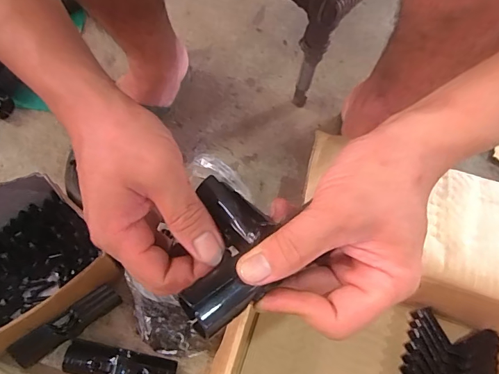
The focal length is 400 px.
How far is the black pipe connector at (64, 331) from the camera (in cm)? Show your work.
Edges: (14, 361), (117, 292)
Actual span ≈ 14.9 cm
Span in pixels = √((117 - 14)² + (361 - 292)²) = 124 px
Distance from the camera = focal length · actual span / span in pixels = 400 · 14.9 / 124 = 48.1 cm
